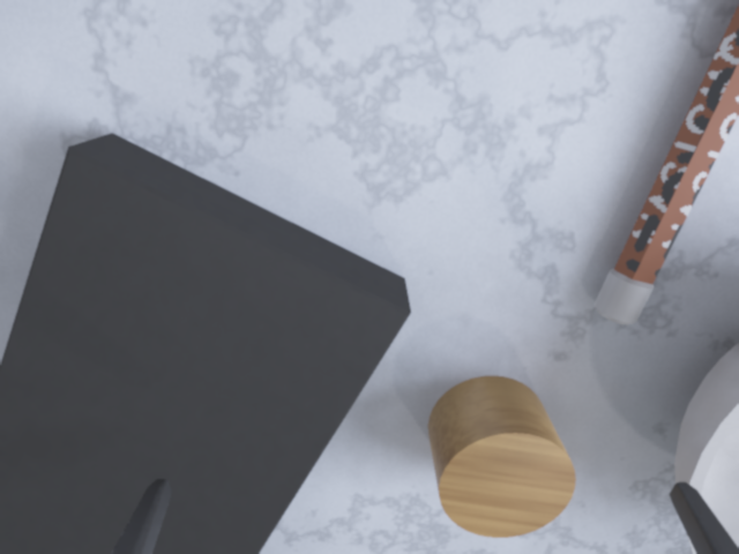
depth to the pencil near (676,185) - 11.2 cm
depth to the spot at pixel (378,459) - 15.2 cm
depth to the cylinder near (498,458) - 12.2 cm
